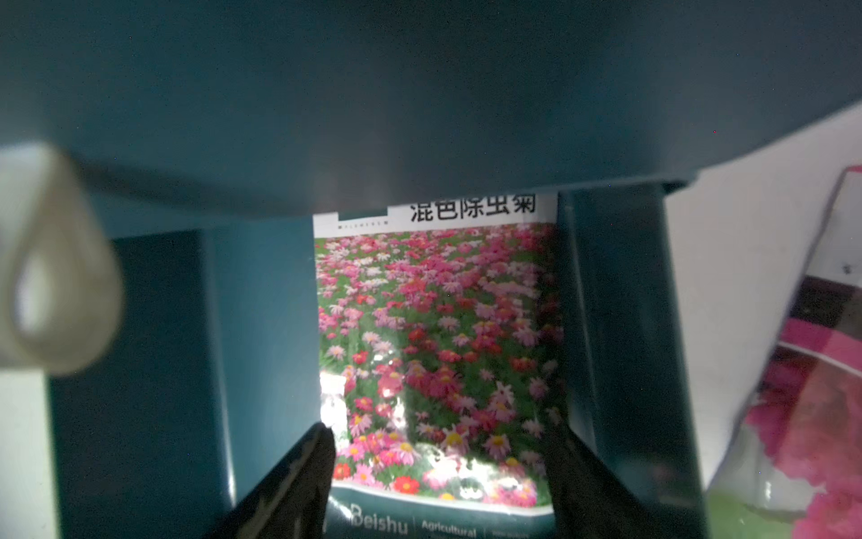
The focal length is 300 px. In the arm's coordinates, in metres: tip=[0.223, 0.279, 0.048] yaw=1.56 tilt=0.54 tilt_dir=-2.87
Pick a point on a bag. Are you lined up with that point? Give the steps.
Bag: at (441, 324)
Where the gripper would land: (447, 396)
Offset right in the image ≈ -0.003 m
Offset up in the image ≈ 0.029 m
Image right, in the arm's axes = (cos(yaw), sin(yaw)) = (cos(1.56), sin(1.56)) = (0.011, 1.000)
Image up, in the arm's axes = (-sin(yaw), cos(yaw)) = (-1.000, 0.011)
Move = offset right × image right + offset up × image up = -0.003 × (0.011, 1.000) + 0.029 × (-1.000, 0.011) = (-0.029, -0.003) m
New position = tip + move = (0.223, 0.279) + (-0.029, -0.003) = (0.194, 0.276) m
Distance to move = √((-0.029)² + (-0.003)²) = 0.029 m
Lined up (within 0.02 m)? 0.029 ≥ 0.02, so no
